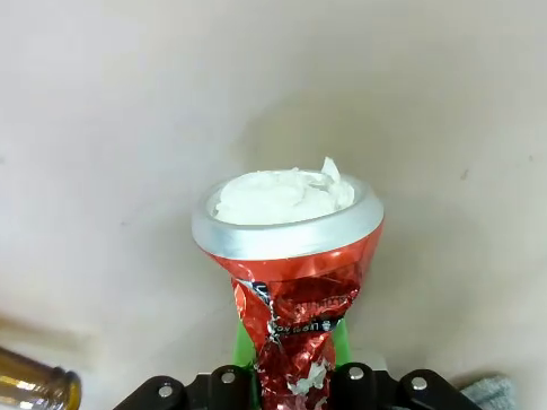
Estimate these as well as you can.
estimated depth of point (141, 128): 146 millimeters
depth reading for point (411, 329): 191 millimeters
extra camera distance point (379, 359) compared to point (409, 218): 33 millimeters
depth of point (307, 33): 133 millimeters
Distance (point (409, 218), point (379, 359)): 82 millimeters
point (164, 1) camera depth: 127 millimeters
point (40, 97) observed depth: 139 millimeters
